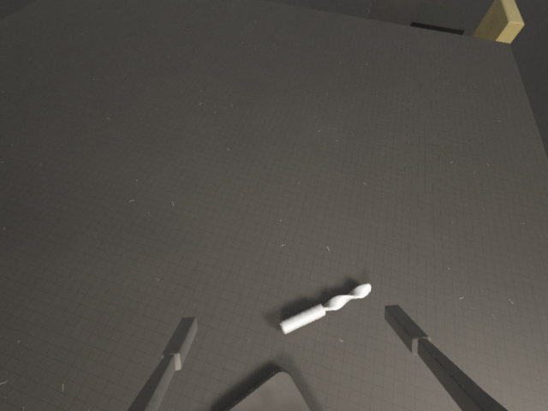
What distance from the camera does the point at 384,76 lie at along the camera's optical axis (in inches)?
17.38

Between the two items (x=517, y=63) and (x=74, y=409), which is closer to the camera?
(x=74, y=409)

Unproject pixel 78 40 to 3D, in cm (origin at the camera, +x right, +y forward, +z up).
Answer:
(-35.2, 47.0, 29.7)

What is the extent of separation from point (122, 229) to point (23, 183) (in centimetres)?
14.4

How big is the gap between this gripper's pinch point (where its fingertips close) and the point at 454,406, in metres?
0.174

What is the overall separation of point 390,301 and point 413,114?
0.288 m

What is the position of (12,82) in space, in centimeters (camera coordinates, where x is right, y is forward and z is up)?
(-40.4, 40.3, 19.0)

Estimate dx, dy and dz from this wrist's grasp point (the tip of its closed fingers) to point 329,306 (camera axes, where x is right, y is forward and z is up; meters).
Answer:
(0.040, 0.083, -0.026)

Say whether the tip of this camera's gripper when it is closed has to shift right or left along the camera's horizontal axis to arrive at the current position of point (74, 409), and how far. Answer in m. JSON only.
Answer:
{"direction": "left", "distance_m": 0.163}

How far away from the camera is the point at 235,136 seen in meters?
0.358

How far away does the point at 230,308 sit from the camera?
24.2 centimetres

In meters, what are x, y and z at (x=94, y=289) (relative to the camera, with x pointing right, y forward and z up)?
(-0.170, 0.247, -0.080)

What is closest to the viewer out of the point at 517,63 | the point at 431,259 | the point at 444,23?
the point at 431,259

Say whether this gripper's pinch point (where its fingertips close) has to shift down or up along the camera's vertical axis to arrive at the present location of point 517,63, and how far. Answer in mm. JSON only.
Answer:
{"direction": "up", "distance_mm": 1049}

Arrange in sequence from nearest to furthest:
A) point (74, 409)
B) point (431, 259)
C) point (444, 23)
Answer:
1. point (74, 409)
2. point (431, 259)
3. point (444, 23)

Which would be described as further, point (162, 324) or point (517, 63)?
point (517, 63)

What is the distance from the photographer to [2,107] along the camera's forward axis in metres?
0.373

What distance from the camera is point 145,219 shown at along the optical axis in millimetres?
287

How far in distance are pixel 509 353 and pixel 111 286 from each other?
14.42 inches

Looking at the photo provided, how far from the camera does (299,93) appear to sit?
0.410 meters

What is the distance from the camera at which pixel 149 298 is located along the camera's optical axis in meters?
0.245

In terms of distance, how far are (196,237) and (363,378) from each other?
20.1 centimetres

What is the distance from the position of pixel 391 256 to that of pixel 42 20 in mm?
736

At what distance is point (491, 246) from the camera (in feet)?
0.930

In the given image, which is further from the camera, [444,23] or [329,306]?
[444,23]

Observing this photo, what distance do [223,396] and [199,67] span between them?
0.457 meters

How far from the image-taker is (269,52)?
46.9 cm
